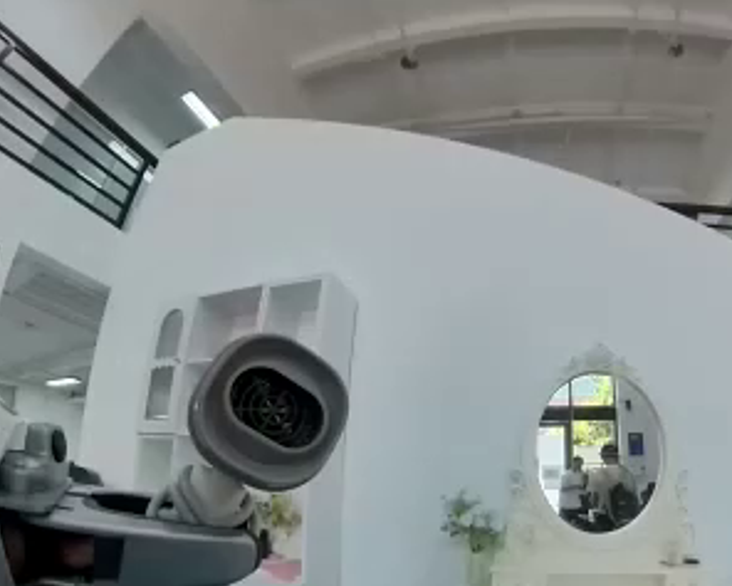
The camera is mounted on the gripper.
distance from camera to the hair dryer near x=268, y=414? 0.16 metres
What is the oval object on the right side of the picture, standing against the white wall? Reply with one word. Mirror
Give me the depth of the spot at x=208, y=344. 1.73 metres
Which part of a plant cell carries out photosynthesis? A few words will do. The chloroplast
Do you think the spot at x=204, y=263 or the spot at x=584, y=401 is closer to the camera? the spot at x=584, y=401
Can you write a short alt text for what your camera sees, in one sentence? A grey device with an oval opening is held up in a bright white room with shelves and an ornate vanity.
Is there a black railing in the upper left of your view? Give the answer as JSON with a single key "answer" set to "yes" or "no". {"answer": "yes"}
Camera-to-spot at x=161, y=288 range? 2.36 metres
